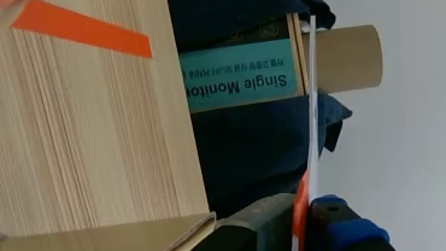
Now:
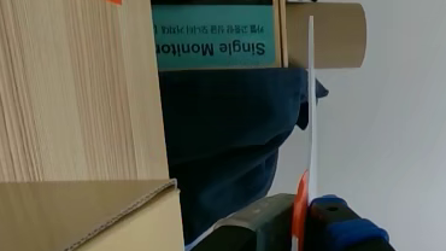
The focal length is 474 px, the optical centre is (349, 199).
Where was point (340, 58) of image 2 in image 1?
[358, 79]
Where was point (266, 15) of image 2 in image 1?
[285, 48]
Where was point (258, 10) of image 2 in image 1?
[277, 44]
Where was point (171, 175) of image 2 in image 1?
[211, 209]
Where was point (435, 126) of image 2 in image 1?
out of view
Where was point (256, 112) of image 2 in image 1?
[284, 141]
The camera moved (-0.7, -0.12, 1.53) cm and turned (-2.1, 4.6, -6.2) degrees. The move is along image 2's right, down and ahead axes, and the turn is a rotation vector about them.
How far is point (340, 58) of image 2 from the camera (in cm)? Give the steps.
Match in image 1: (358, 79)
Lens distortion: small
With the camera's turn undone = (358, 79) rotated by (2.1, -4.6, 6.2) degrees = (334, 60)
Parallax in x = 334 - 340 = -6 px, too small to triangulate
Depth ≈ 57.7 cm
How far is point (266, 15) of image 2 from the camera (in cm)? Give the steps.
Match in image 1: (285, 48)
Lens distortion: small
With the camera's turn undone = (285, 48) rotated by (2.1, -4.6, 6.2) degrees = (263, 18)
Parallax in x = 263 - 266 = -3 px, too small to triangulate
Depth ≈ 51.7 cm
